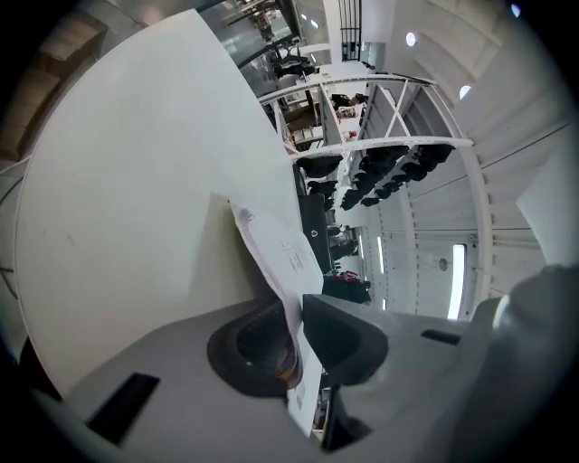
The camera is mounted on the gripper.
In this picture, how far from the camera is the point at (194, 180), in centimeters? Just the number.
7.4
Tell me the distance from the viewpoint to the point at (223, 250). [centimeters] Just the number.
9.2
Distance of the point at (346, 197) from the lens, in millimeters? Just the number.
1720
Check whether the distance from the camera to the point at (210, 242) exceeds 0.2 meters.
No
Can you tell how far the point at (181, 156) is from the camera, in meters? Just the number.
0.065
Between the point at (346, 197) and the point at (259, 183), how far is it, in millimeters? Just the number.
1768
